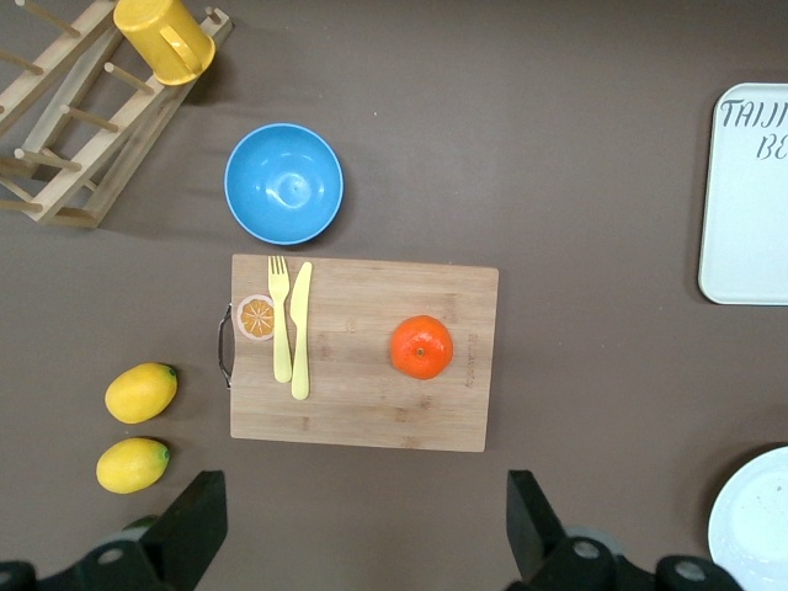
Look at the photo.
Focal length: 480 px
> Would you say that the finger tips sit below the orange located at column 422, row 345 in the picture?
Yes.
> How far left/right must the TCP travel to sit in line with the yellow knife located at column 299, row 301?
It's 11.2 cm left.
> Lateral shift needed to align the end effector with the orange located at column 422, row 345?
Looks like 3.8 cm right.
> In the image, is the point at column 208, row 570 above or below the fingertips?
In the image, the point at column 208, row 570 is below the fingertips.
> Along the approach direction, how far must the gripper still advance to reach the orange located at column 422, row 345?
It's 37.8 cm.
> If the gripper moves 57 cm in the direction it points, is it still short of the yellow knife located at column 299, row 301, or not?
no
